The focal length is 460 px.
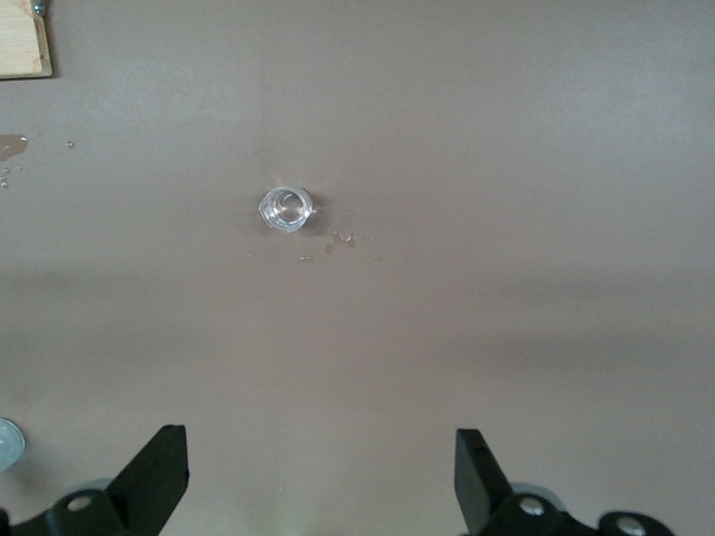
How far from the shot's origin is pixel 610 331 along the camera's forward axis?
22.08 inches

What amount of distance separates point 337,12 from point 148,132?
0.828 feet

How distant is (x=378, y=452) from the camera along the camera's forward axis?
2.001 feet

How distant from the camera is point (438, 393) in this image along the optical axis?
588mm

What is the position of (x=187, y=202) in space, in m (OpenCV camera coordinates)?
(-0.202, -0.078, 0.545)

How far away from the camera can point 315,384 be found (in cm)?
59.1

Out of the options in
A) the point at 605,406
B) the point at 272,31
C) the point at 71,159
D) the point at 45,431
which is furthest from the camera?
the point at 45,431

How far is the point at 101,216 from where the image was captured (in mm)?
552

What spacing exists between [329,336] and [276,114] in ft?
0.889

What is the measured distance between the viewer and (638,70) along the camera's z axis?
1.621 ft

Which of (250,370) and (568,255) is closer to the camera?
(568,255)

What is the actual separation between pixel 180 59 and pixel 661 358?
673mm

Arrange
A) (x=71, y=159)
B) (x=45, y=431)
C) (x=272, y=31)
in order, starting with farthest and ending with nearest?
(x=45, y=431)
(x=71, y=159)
(x=272, y=31)

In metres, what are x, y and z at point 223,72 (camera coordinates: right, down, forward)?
(-0.150, -0.218, 0.511)

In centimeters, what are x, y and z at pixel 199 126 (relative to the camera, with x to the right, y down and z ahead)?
(-18.1, -16.3, 52.5)

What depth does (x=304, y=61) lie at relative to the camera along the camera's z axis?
19.88 inches

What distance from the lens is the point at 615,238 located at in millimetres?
536

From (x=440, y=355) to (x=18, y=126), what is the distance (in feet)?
1.885

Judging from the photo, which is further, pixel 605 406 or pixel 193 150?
pixel 605 406

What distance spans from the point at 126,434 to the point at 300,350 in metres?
0.275

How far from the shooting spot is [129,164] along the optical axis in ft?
1.763

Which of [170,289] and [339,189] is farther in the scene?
[170,289]

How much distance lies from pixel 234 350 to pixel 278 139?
10.55 inches
